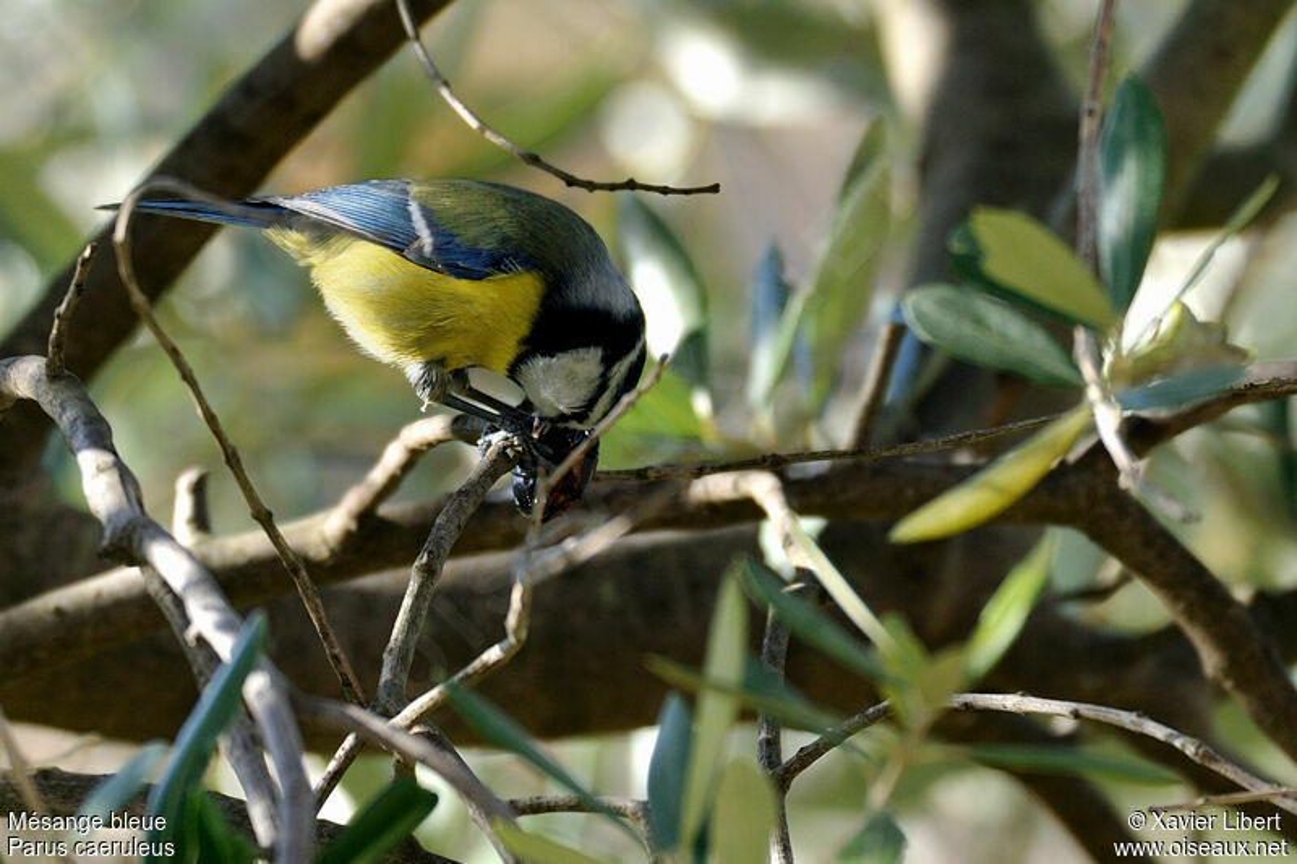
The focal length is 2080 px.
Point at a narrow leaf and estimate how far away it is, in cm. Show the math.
Location: (847, 263)
Edge pixels: (811, 402), (882, 127)
Apparent span = √((882 - 811)² + (402 - 127)²) = 284 px
Real span ≈ 5.7 cm
Distance = focal length · real span / apparent span = 2080 · 5.7 / 284 = 41.7 cm
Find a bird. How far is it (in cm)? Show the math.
Location: (466, 295)
Edge pixels: (140, 203), (636, 383)
Apparent span = √((636 - 140)² + (383 - 203)²) = 528 px
Real span ≈ 11.7 cm
Distance = focal length · real span / apparent span = 2080 · 11.7 / 528 = 46.1 cm
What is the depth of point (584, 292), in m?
0.46
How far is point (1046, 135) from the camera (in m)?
0.54
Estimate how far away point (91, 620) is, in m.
0.39
